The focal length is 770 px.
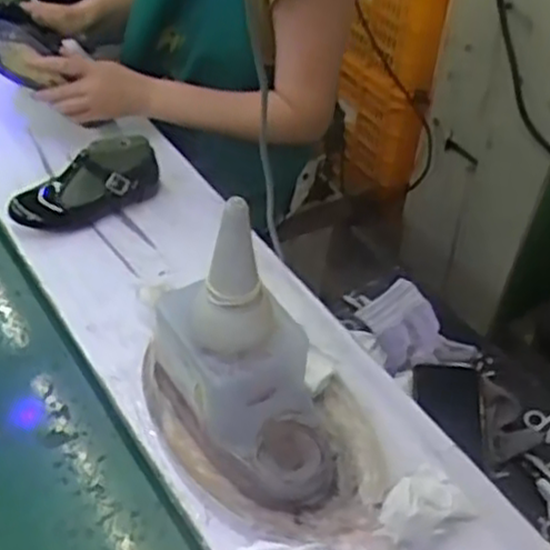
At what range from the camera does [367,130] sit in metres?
1.97

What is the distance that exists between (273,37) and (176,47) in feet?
0.64

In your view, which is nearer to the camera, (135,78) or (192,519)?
(192,519)

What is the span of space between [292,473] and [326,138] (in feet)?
2.23

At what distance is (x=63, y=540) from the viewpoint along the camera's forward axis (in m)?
0.74

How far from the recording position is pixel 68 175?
2.940ft

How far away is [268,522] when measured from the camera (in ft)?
2.21

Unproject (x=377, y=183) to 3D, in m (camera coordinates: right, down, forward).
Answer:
(0.272, -0.243, 2.072)

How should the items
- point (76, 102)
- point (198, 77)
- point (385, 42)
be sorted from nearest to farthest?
point (76, 102)
point (198, 77)
point (385, 42)

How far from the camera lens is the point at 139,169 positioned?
3.122ft

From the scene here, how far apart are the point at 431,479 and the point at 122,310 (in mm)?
375

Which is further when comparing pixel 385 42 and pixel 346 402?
pixel 385 42

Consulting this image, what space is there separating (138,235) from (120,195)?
5.4 centimetres

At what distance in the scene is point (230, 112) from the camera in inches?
41.36

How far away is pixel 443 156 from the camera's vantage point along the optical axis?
152.1 cm

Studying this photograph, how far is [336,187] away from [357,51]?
62.3cm

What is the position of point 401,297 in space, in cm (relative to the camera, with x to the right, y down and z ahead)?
(15.7, 2.7, 96.3)

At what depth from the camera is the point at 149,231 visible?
941 mm

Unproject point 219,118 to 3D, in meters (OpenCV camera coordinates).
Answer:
(-0.076, -0.214, 1.058)

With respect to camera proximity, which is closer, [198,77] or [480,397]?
[480,397]

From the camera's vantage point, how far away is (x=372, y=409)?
77.3 centimetres

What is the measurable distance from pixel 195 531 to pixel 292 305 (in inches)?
11.12

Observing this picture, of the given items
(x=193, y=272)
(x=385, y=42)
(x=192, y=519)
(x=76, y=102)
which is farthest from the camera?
(x=385, y=42)
